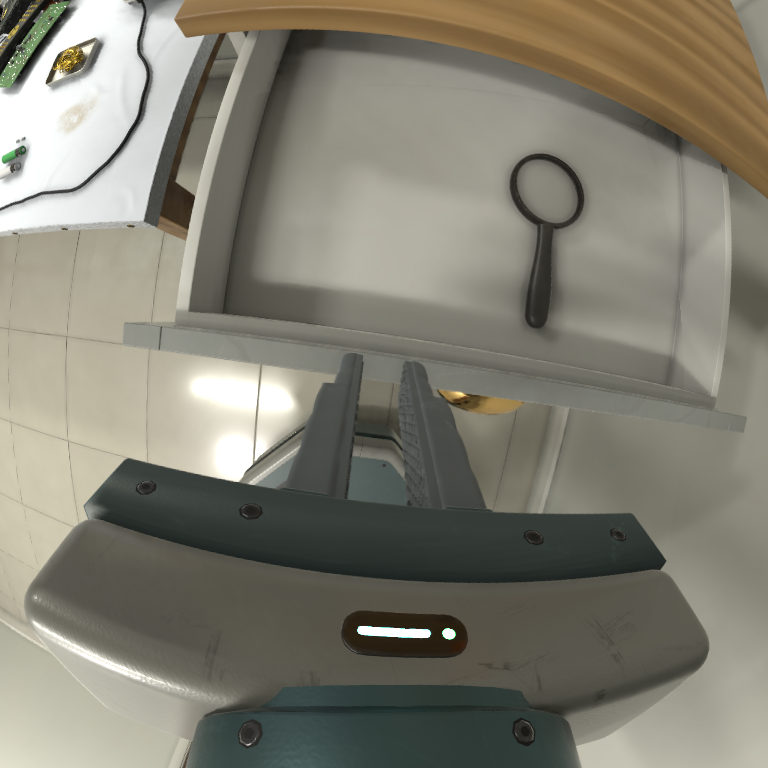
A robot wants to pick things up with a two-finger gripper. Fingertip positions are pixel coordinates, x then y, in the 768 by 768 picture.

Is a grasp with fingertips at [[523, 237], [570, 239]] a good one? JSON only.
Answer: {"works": true}

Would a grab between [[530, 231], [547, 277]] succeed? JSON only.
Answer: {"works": false, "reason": "too_narrow"}

